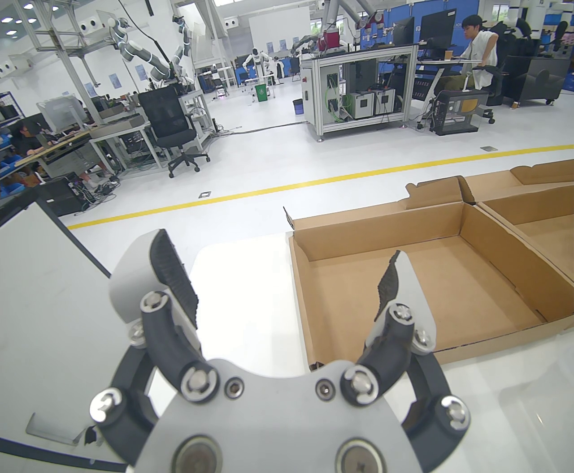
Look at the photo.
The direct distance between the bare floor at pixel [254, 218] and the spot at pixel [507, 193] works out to 164 cm.
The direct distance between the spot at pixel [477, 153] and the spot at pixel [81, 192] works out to 473 cm.
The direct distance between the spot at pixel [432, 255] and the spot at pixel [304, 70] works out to 332 cm.
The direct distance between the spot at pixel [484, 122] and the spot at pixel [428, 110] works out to 73 cm.
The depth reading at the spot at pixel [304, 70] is 278 cm.
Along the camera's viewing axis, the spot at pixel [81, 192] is 272 cm out.
